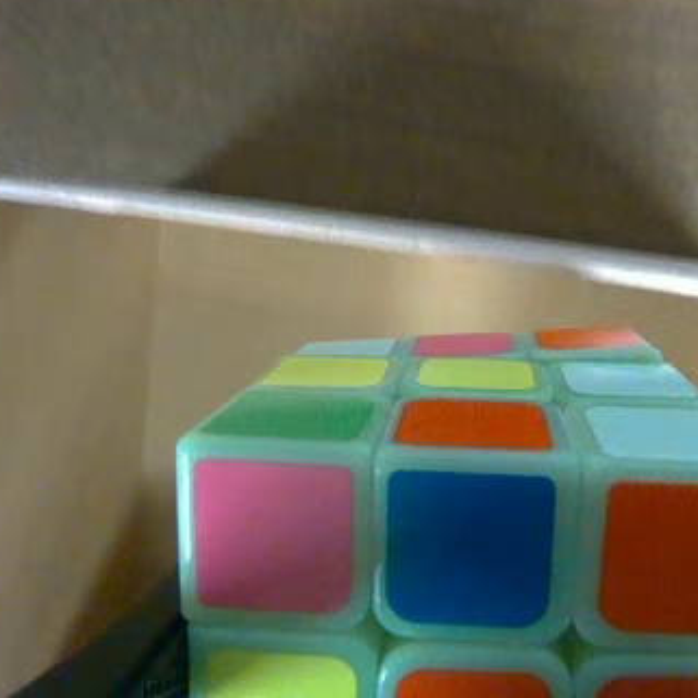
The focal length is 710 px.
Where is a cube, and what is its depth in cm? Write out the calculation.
Location: (477, 457)
Endpoints: (379, 517), (574, 524)
Size in the image = √((574 − 379)² + (524 − 517)²) = 195 px
True size ≈ 1.8 cm
Distance from the camera = focal length × true size ÷ size in the image = 710 × 1.8 ÷ 195 = 6.6 cm
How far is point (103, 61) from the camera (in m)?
0.235
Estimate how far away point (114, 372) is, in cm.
22.3
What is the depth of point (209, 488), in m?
0.066
